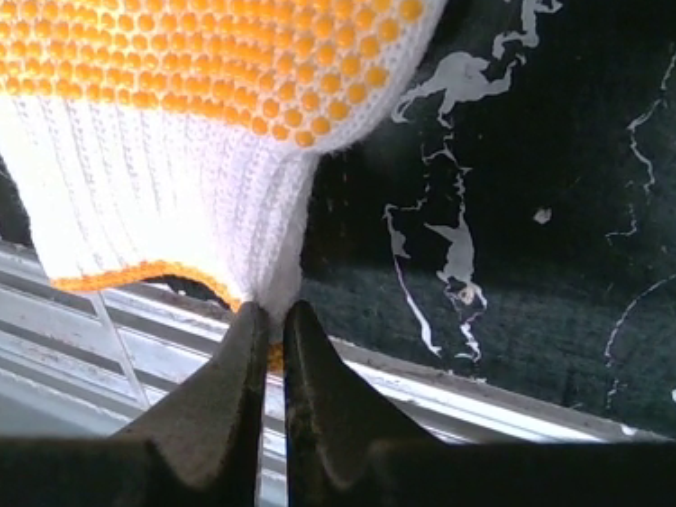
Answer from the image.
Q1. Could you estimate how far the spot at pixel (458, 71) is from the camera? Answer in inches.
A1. 4.6

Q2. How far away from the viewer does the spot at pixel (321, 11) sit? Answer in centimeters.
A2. 10.2

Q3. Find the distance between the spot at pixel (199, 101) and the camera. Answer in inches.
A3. 4.7

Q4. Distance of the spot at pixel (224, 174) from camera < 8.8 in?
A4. Yep.

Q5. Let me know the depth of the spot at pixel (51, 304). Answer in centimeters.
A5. 22.7

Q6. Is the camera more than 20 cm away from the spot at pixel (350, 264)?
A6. Nope.

